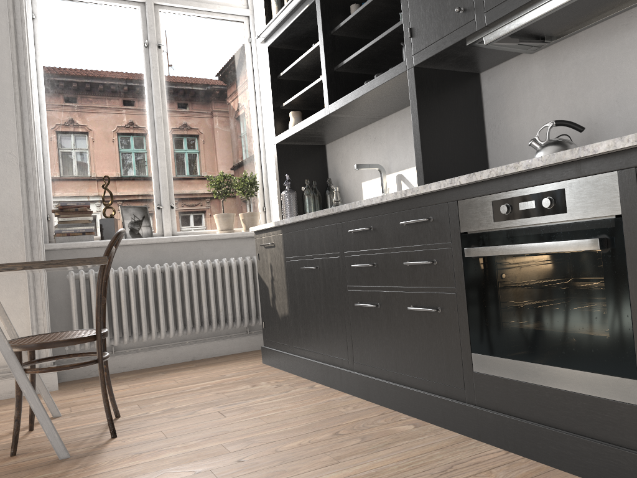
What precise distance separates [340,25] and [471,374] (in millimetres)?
2109

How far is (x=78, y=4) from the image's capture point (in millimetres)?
4213

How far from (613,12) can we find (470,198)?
897 millimetres

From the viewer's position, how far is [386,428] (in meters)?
2.20

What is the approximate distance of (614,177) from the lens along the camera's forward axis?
1.48 metres

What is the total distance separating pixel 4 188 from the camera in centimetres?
347

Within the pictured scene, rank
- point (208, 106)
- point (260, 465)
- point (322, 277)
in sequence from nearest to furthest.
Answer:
point (260, 465), point (322, 277), point (208, 106)

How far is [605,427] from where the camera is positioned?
155 cm

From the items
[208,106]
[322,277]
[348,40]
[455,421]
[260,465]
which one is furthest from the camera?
[208,106]

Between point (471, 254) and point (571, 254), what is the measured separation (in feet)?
1.23

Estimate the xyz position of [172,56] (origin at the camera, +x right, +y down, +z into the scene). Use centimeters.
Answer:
(-120, -154, 452)

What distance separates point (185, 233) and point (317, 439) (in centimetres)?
270

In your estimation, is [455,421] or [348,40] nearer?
[455,421]

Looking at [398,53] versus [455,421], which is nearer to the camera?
[455,421]

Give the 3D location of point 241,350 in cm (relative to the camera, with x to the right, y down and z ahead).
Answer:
(-61, 85, 438)

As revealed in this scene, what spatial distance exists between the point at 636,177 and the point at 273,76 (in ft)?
9.68

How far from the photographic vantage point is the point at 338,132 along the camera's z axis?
3730mm

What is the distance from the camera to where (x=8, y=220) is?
3.47 meters

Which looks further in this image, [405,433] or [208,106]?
[208,106]

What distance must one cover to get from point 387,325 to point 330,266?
55 cm

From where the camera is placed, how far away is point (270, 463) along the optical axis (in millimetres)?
1928

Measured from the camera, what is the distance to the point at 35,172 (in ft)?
11.6

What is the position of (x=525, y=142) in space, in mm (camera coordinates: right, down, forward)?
(931, -454, 2482)
